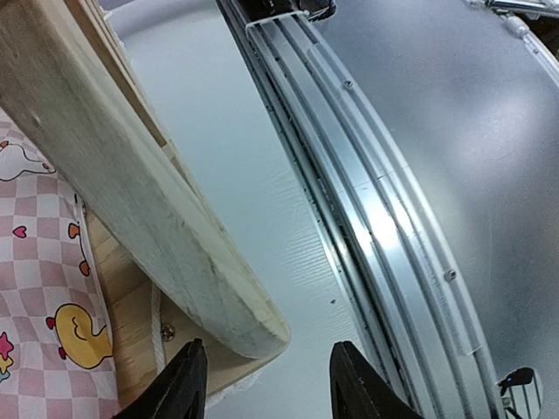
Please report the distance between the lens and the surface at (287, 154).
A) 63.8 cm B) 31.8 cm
B)

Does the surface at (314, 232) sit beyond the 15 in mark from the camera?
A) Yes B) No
B)

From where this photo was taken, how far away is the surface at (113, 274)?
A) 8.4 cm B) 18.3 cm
B)

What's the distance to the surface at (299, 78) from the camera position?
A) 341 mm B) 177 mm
A)

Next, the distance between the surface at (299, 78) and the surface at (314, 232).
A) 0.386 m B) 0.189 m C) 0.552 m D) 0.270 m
B)

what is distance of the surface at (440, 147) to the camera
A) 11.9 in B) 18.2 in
A)

